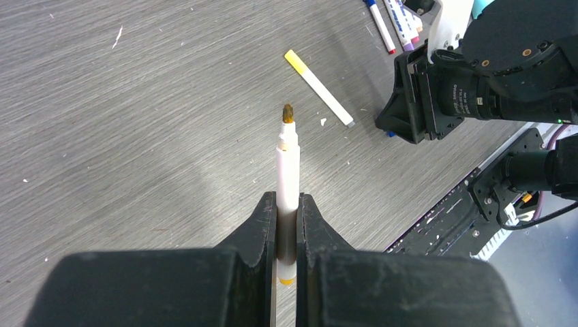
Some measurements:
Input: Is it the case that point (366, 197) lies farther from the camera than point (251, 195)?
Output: yes
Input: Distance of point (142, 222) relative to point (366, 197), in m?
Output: 0.266m
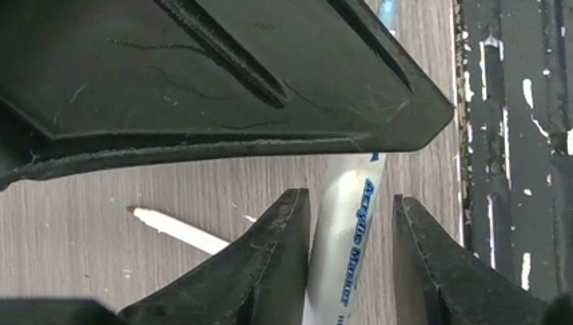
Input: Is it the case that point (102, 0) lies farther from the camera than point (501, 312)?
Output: yes
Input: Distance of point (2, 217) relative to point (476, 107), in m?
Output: 0.297m
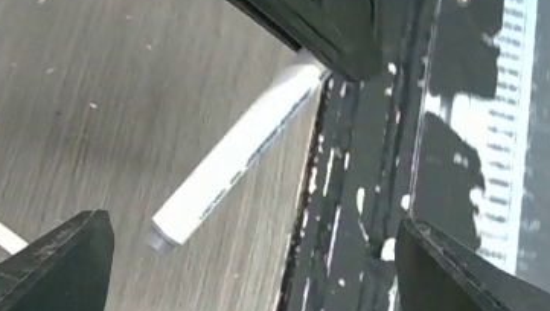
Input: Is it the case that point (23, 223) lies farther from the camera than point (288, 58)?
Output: no
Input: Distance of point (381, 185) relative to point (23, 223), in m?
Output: 0.202m
